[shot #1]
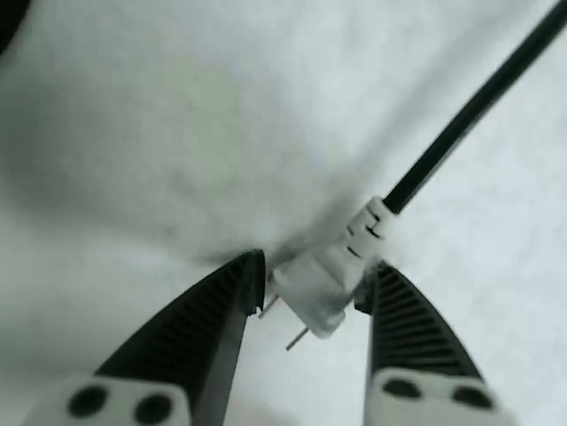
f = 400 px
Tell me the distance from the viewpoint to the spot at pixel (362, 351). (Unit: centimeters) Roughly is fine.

14 cm.

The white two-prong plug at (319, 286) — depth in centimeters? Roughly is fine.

11 cm.

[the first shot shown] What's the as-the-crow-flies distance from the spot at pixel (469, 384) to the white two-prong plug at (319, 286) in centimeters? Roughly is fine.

5 cm.

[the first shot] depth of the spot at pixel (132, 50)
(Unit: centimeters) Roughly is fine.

9 cm.

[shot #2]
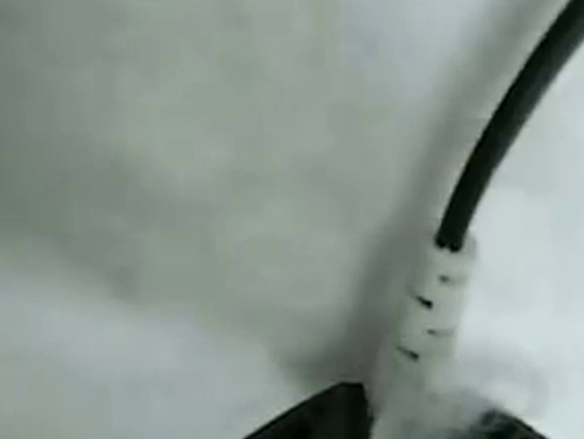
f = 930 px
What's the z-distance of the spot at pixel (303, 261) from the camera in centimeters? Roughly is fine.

12 cm.

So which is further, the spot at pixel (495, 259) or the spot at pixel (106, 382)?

The spot at pixel (106, 382).

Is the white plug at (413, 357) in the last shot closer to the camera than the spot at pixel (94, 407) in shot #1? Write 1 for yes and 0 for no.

0

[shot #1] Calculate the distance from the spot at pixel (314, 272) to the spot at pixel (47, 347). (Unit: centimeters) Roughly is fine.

10 cm.

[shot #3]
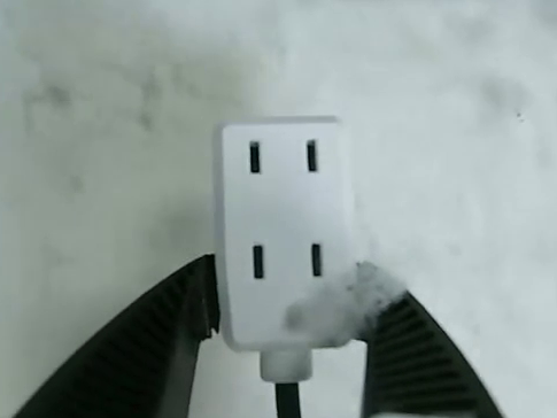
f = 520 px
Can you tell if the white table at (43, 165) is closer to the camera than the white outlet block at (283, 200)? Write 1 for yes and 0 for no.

0

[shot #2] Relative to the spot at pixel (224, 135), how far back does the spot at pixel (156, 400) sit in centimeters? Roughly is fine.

3 cm.

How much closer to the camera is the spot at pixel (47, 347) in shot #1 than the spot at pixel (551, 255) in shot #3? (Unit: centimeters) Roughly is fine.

4 cm.

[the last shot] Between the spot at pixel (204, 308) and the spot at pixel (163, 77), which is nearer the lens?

The spot at pixel (204, 308).

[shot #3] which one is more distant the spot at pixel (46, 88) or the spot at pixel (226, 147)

The spot at pixel (46, 88).

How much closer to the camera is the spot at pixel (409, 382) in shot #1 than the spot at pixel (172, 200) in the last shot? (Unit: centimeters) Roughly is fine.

11 cm.

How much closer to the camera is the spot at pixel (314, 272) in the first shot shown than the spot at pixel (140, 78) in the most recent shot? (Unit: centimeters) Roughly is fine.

7 cm.

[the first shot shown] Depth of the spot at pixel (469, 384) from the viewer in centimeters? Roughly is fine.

8 cm.

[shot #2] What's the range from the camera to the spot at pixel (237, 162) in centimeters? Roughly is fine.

11 cm.

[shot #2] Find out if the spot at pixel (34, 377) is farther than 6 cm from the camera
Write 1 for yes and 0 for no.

1

